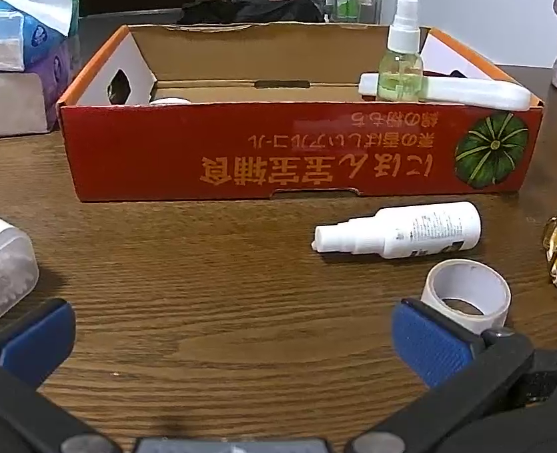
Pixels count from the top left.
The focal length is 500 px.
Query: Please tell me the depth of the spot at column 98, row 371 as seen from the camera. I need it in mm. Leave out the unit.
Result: 208
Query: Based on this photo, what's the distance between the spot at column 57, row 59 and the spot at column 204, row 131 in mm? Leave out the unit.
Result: 234
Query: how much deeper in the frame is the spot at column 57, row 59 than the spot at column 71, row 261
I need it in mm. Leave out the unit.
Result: 155
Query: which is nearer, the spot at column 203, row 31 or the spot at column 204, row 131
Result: spot at column 204, row 131
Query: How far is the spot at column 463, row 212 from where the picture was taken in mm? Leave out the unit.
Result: 274
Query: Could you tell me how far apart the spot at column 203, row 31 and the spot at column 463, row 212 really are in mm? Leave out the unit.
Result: 324
